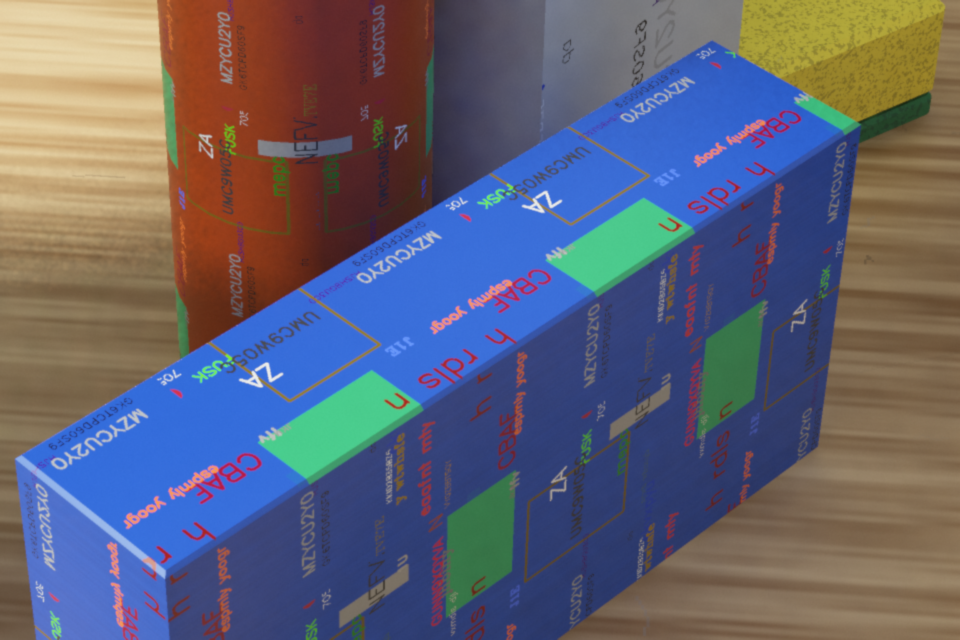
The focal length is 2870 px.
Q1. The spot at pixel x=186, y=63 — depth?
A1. around 54.0 cm

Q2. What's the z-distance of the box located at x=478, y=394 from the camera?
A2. around 48.9 cm

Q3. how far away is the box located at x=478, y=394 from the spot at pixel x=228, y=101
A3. around 8.7 cm

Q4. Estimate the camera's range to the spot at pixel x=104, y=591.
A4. around 46.6 cm

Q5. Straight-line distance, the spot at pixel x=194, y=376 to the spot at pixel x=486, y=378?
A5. around 4.9 cm

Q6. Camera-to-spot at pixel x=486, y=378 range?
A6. around 48.8 cm

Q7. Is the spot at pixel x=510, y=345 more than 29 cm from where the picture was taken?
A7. yep

